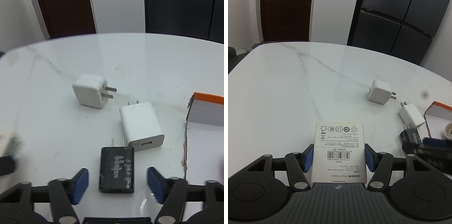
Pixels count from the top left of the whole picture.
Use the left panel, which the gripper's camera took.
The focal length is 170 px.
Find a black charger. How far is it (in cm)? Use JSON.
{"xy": [117, 171], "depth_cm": 16.1}
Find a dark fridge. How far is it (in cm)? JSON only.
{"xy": [205, 3], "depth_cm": 74.5}
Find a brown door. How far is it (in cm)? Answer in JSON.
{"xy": [64, 1], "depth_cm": 156.1}
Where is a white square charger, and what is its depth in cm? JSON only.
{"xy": [91, 93], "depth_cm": 21.6}
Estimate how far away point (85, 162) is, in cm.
19.4
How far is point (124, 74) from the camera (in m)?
0.282
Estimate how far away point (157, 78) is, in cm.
26.8
